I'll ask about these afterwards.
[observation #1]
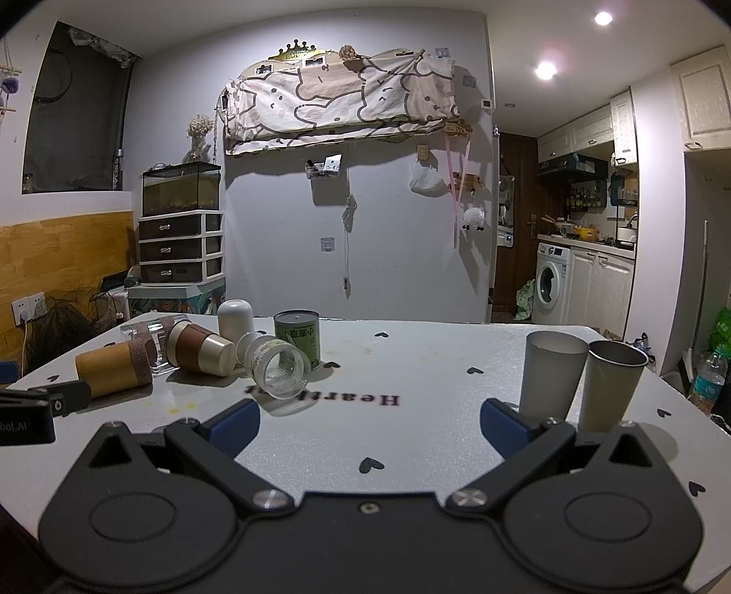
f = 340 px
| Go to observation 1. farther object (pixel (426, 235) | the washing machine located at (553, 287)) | washing machine located at (553, 287) |
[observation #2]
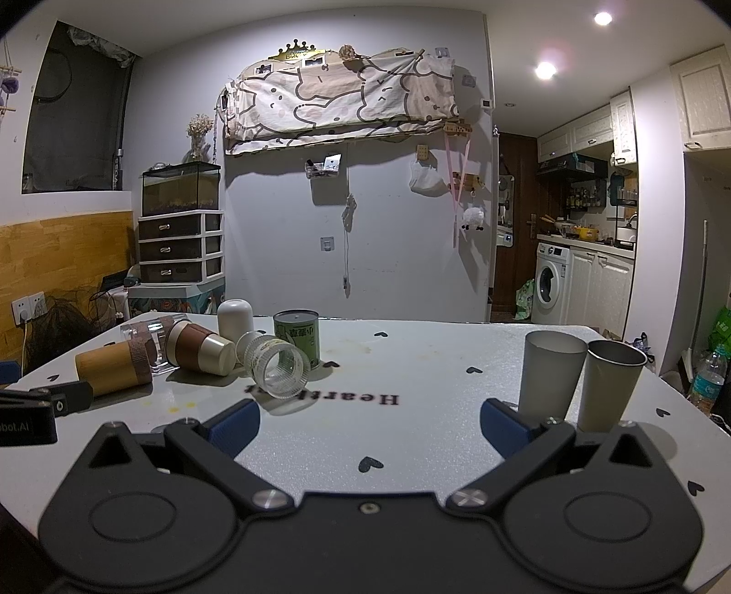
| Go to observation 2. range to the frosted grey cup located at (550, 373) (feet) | 1.1 |
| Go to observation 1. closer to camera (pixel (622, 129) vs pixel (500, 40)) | pixel (500, 40) |
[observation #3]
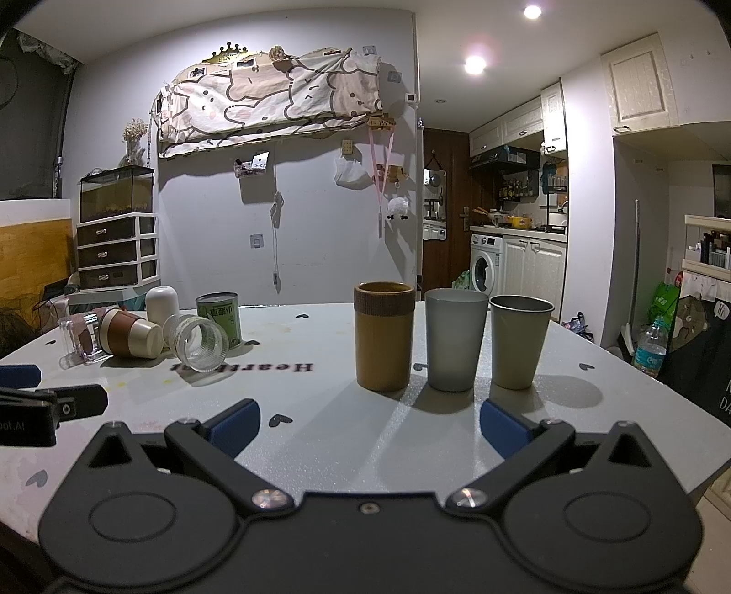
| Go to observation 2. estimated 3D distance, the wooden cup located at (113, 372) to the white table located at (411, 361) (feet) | 1.6 |
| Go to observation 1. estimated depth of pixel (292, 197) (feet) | 4.2 |
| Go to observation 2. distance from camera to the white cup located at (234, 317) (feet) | 1.7 |
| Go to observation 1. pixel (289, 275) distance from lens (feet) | 4.5 |
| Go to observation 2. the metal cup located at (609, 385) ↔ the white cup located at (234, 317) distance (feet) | 1.7 |
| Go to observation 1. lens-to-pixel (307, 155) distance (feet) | 4.0 |
